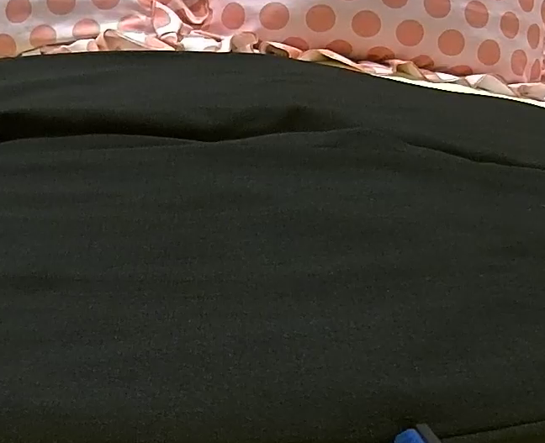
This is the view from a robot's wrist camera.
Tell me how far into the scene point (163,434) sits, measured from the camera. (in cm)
10.5 cm.
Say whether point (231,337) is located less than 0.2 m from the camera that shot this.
Yes.
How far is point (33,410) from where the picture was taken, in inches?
4.1 in.
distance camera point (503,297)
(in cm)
15.9 cm.
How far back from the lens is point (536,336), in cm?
14.4 cm.
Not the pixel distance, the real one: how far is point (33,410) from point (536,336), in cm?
14.3 cm.
